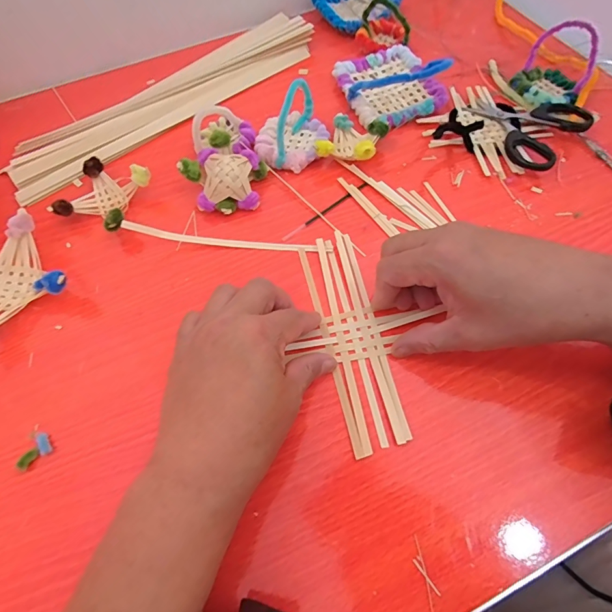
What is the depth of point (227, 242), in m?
0.314
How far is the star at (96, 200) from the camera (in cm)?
34.9
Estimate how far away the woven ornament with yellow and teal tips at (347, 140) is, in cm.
36.2
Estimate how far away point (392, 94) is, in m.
0.366
